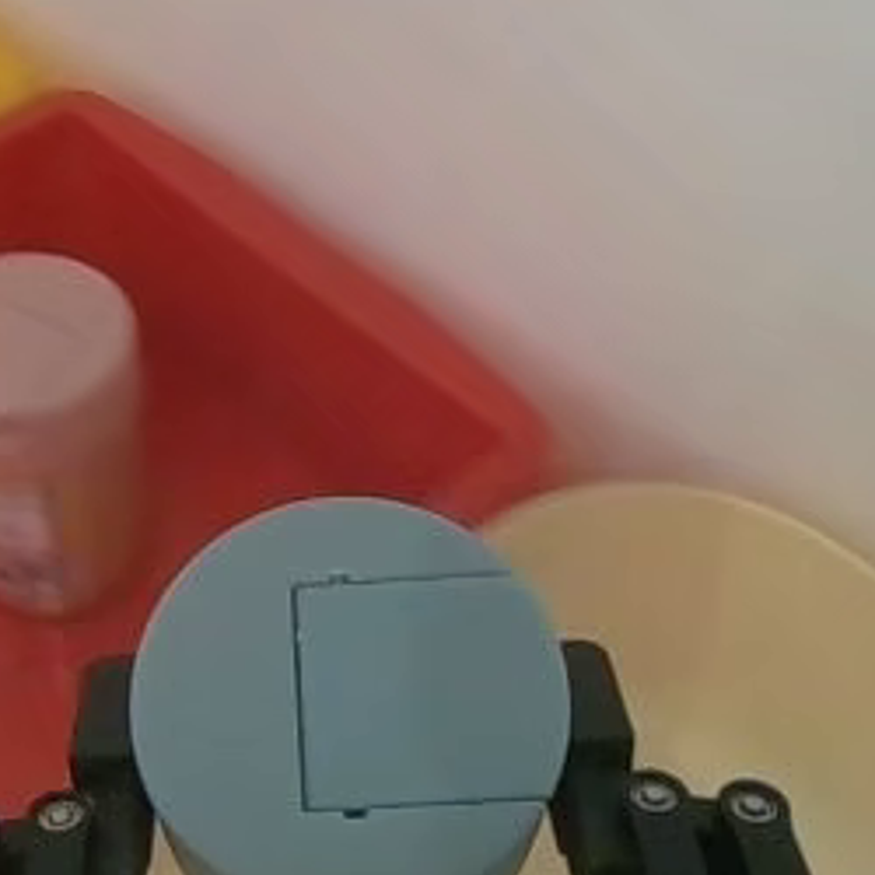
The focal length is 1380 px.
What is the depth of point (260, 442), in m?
0.360
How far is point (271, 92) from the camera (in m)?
0.346
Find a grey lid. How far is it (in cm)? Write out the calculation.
Pixel: (351, 677)
Edges: (134, 733), (565, 733)
Size in the image = 565 - 134 = 431 px
Physical size ~ 4.7 cm
Distance = focal length * physical size / size in the image = 1380 * 4.7 / 431 = 15.0 cm
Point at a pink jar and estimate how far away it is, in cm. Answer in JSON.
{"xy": [19, 348], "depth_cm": 28.0}
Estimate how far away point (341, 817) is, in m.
0.145
